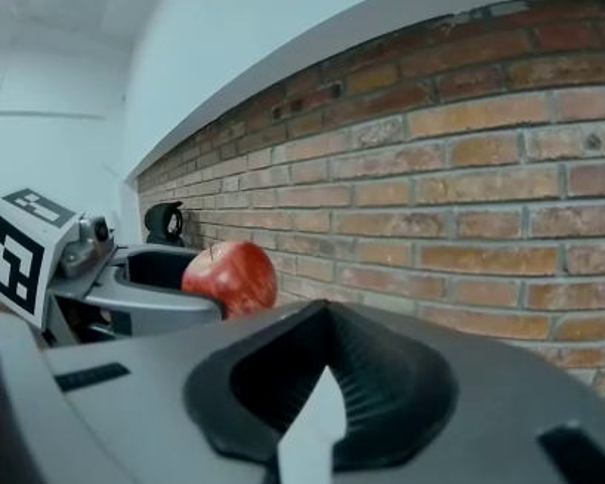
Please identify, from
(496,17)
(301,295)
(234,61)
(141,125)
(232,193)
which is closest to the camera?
(496,17)

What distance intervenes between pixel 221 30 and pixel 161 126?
49.2 cm

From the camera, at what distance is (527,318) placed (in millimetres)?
249

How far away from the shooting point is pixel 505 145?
0.221 meters

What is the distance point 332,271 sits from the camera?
0.498 meters

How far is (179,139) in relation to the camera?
0.827 meters

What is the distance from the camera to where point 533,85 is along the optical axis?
0.163 metres

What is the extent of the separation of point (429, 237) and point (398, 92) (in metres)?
0.262

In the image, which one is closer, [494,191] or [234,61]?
[494,191]

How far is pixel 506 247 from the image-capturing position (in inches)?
10.05

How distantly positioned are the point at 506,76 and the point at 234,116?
0.716 meters

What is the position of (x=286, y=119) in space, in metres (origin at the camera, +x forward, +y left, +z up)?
(0.496, 0.048, 0.296)

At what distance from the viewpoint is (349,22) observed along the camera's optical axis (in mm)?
233

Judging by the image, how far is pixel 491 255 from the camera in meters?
0.273

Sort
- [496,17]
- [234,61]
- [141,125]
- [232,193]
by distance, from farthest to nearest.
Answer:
[141,125] → [232,193] → [234,61] → [496,17]

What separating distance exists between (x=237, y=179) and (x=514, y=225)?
27.59 inches

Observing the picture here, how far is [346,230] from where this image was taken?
448mm

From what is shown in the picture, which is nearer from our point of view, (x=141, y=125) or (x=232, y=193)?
(x=232, y=193)

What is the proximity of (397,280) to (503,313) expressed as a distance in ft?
0.632

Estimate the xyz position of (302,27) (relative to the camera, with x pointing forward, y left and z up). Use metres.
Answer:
(0.256, 0.015, 0.333)

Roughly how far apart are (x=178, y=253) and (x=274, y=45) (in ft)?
1.203

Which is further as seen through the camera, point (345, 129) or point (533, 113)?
point (345, 129)

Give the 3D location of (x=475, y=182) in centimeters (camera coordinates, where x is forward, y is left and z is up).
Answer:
(26.6, -25.9, 8.0)
